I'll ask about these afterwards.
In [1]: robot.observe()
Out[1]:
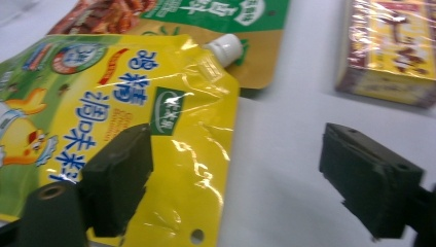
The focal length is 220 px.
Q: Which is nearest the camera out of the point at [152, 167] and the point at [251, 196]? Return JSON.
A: {"result": "point at [152, 167]"}
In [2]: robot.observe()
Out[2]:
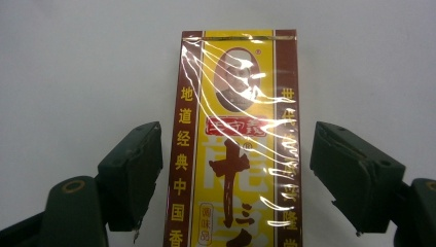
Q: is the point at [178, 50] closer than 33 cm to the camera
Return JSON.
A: {"result": true}
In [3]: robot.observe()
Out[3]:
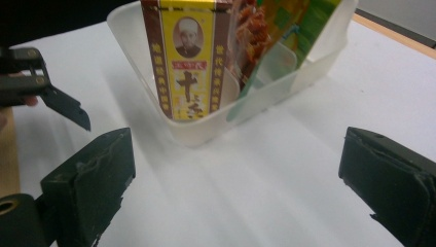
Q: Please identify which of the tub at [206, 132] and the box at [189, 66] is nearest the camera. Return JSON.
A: {"result": "box"}
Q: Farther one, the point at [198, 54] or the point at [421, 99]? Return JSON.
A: {"result": "point at [421, 99]"}
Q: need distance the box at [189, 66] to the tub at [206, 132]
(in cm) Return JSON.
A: {"result_cm": 6.4}
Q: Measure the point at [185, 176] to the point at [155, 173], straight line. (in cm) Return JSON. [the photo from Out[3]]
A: {"result_cm": 3.0}
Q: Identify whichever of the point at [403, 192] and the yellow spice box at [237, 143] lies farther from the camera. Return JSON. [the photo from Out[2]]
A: {"result": "yellow spice box at [237, 143]"}
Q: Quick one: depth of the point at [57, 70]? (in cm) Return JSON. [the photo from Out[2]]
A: {"result_cm": 14.9}
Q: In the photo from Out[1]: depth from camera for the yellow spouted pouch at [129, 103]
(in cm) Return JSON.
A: {"result_cm": 14.1}
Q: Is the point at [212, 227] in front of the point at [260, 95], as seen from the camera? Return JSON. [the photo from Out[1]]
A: {"result": true}
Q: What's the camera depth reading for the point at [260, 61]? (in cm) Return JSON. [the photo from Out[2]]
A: {"result_cm": 10.8}
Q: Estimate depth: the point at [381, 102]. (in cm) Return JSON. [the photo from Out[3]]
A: {"result_cm": 26.0}
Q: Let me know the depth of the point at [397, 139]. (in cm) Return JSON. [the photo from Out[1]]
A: {"result_cm": 14.0}
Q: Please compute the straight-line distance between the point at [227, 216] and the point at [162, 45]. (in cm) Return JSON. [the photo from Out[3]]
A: {"result_cm": 14.9}
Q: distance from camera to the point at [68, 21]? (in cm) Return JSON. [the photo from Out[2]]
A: {"result_cm": 15.6}
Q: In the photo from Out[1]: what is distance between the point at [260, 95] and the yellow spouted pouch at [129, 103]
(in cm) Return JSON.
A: {"result_cm": 9.1}
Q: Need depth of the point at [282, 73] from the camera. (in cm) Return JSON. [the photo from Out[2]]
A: {"result_cm": 10.5}
